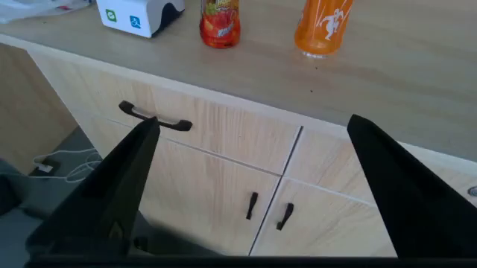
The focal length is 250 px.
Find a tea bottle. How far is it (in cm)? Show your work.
Pixel: (220, 21)
Endpoints: (200, 24), (240, 24)
Size in the image = 240 − 200 = 40 px
Actual size ≈ 5.8 cm
Depth = focal length × actual size / size in the image = 250 × 5.8 / 40 = 36.2 cm
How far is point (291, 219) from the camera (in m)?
0.621
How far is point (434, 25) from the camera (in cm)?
42.3
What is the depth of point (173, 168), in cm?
58.5
